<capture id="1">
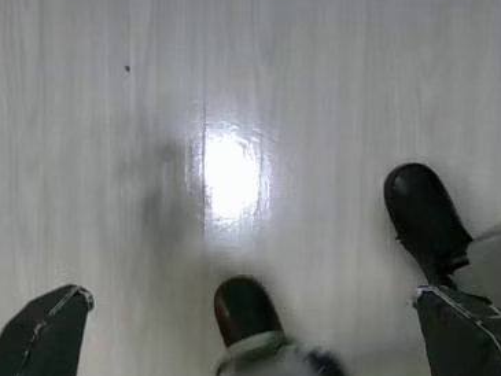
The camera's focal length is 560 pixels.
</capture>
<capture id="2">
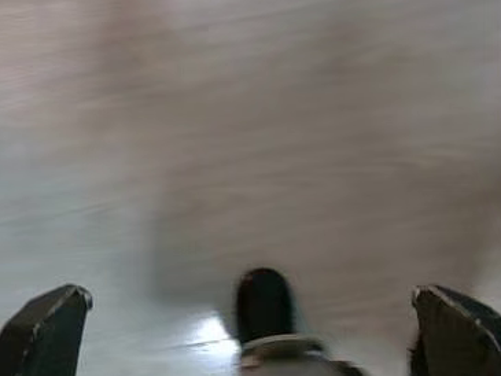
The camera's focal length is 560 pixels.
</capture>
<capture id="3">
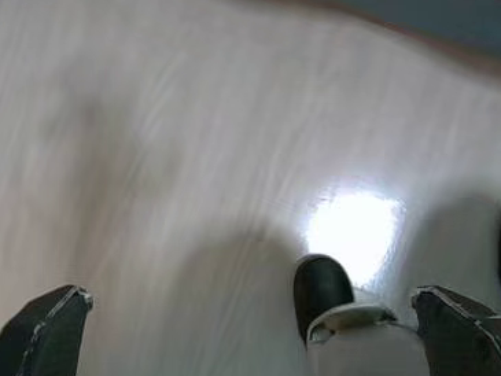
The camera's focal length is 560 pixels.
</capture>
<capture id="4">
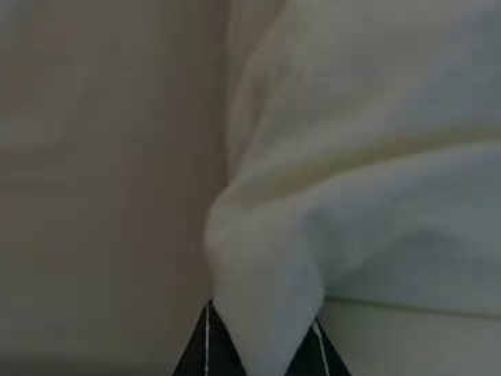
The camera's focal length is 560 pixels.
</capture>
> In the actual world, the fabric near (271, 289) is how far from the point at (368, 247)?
0.019 meters
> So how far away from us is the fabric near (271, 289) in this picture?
0.076 meters
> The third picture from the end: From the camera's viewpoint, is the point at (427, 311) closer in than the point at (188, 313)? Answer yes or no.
yes
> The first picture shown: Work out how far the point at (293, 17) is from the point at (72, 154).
0.294 meters
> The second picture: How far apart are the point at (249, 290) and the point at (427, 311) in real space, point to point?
0.496 meters
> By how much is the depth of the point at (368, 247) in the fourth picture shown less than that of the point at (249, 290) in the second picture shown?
0.509 meters
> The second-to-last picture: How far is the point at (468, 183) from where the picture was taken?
0.633 meters
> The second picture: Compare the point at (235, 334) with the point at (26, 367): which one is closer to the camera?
the point at (26, 367)
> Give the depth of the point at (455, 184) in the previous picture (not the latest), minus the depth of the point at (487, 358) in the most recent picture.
0.540 meters
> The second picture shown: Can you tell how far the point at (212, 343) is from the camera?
0.612 meters
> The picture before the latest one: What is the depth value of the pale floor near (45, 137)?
0.671 meters
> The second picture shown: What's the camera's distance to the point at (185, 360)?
0.607 meters
